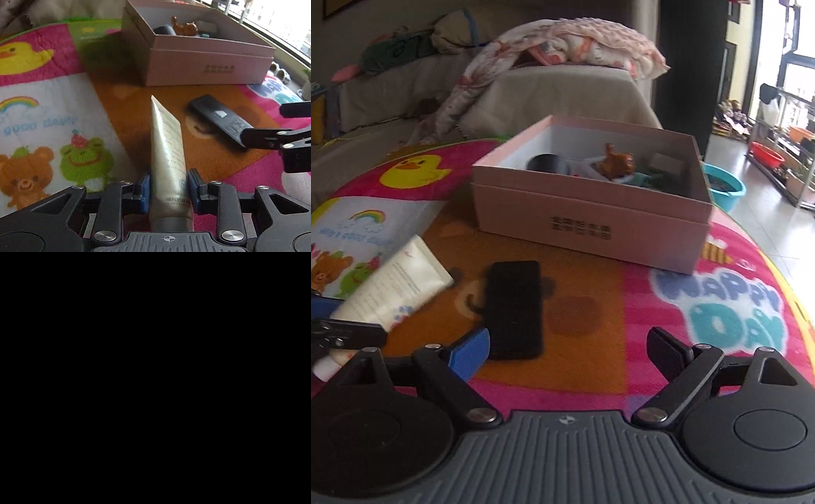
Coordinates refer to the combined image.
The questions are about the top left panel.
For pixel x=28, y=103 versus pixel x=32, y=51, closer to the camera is pixel x=28, y=103.
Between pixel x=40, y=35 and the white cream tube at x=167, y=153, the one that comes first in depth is the white cream tube at x=167, y=153.
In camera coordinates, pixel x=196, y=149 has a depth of 20.4cm.
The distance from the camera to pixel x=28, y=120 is 19.1cm.
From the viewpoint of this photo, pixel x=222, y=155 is 20.3cm away.
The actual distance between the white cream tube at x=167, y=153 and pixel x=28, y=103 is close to 17.0cm.
